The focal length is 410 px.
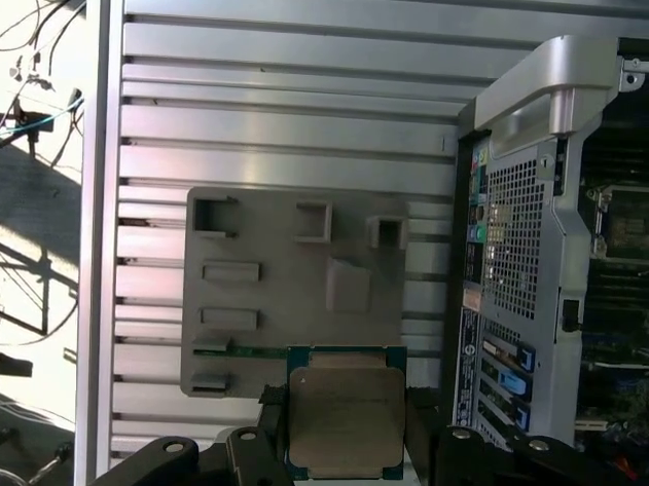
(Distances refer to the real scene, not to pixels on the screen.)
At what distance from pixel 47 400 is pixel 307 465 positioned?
1.402m

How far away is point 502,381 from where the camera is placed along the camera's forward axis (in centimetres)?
31.6

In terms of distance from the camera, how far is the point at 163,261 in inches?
15.81

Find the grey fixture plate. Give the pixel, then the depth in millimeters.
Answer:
(293, 294), 401 millimeters

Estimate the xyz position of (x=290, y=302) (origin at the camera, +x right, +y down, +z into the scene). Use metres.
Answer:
(-0.034, 0.059, 0.401)

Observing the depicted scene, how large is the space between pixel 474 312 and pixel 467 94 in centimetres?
21.6

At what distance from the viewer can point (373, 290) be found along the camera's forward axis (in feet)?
1.328

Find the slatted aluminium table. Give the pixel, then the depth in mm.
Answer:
(293, 131), 402 mm

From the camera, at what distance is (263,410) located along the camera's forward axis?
5.08 inches

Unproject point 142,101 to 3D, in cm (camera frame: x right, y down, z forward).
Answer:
(-18.0, -14.0, 39.9)

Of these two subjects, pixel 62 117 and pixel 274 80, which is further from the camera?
pixel 62 117

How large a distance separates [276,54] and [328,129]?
0.292ft

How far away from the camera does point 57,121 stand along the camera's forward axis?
1166mm

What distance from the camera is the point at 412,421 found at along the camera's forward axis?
132 mm

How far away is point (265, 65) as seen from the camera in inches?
15.68

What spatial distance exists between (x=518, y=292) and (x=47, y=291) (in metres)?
1.320

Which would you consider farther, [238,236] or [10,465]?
[10,465]

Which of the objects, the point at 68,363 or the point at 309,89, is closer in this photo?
the point at 309,89

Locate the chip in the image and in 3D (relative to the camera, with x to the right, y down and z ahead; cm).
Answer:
[346,421], at (0.8, 6.4, 14.4)

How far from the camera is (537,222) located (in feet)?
0.899
